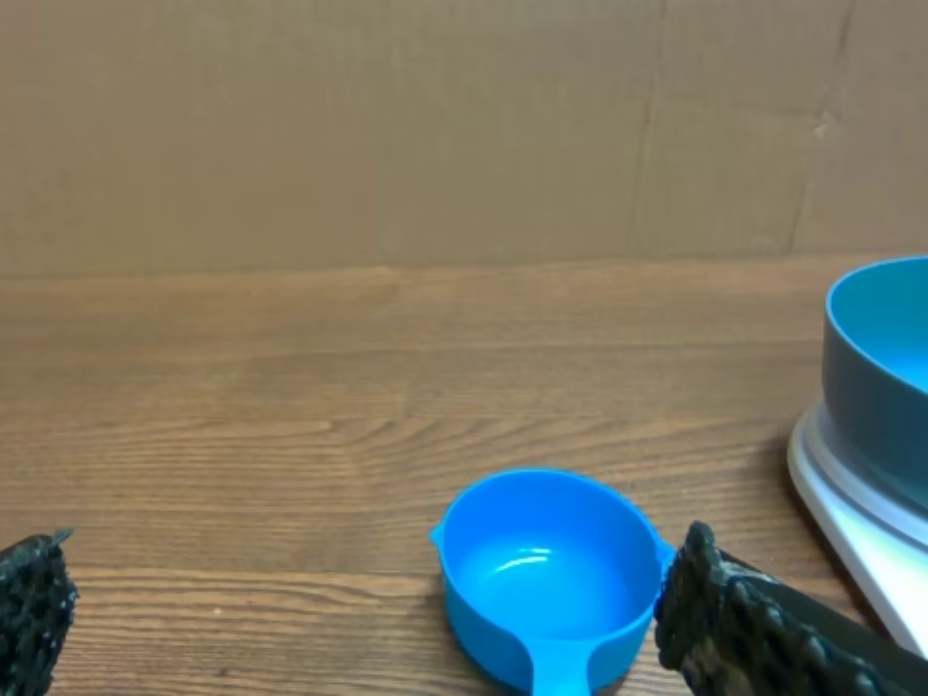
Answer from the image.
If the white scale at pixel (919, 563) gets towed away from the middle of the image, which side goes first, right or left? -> right
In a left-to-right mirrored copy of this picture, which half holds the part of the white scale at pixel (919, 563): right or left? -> left
